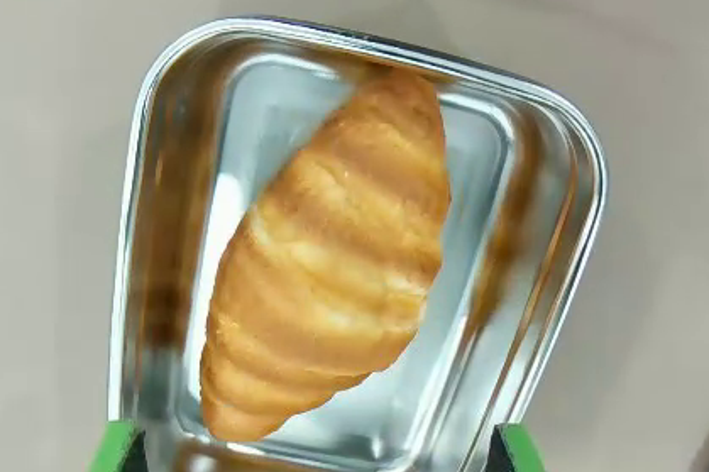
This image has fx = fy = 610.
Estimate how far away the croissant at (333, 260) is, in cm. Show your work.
Real span ≈ 6.3 cm
Opposite edges: (237, 227), (429, 293)
Apparent span = √((429 − 237)² + (293 − 227)²) = 203 px
Distance from the camera = focal length × real span ÷ apparent span = 610 × 6.3 ÷ 203 = 18.9 cm
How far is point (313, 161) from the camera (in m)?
0.18
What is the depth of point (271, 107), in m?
0.20
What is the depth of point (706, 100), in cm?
19.3
